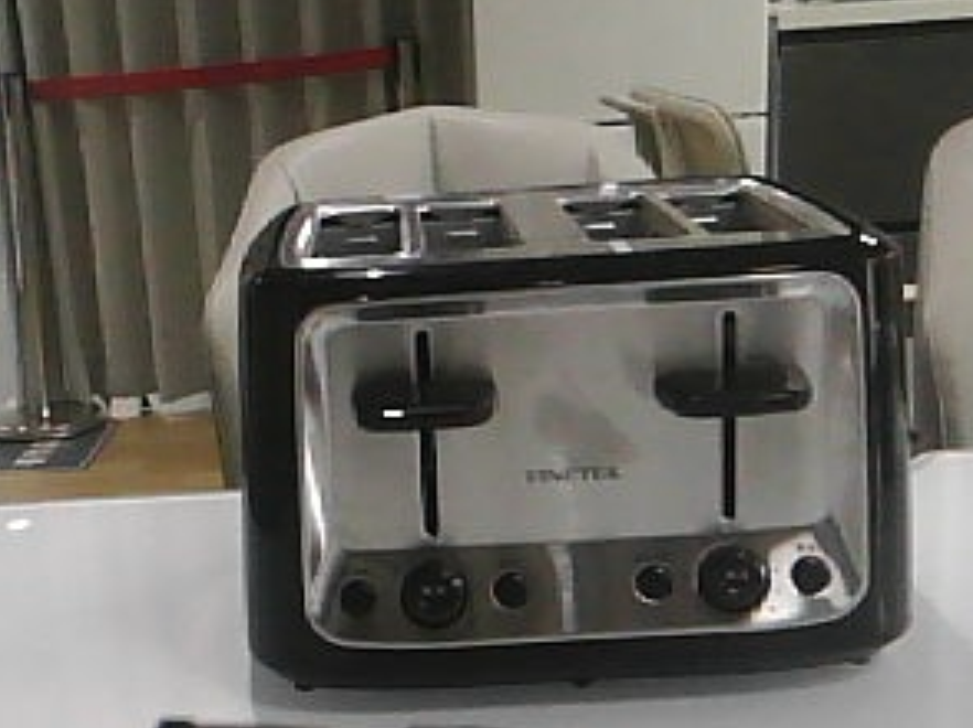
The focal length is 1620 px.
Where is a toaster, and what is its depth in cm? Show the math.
Pixel: (577, 431)
Edge pixels: (244, 445), (902, 419)
Span in the image = sqrt((902 - 244)^2 + (445 - 419)^2) = 659 px
Actual span: about 25.5 cm
Depth = focal length * actual span / span in the image = 1620 * 25.5 / 659 = 62.7 cm
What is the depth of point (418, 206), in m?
0.77
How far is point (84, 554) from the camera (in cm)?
86.7
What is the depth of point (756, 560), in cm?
62.9
